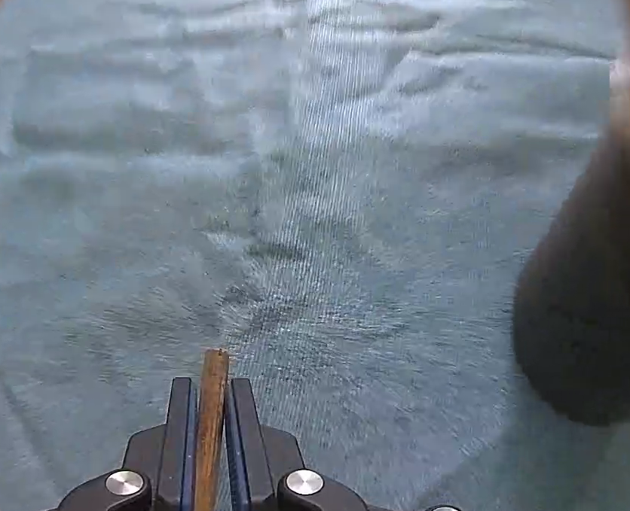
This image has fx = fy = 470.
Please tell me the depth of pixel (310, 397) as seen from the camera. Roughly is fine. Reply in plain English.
15 cm.
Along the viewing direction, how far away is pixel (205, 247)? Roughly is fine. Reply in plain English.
Depth: 17 cm.
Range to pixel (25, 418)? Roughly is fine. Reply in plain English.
Pixel (25, 418) sits about 14 cm away.
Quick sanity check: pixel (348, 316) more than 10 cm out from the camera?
yes
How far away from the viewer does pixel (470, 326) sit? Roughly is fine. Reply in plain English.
16 cm from the camera.
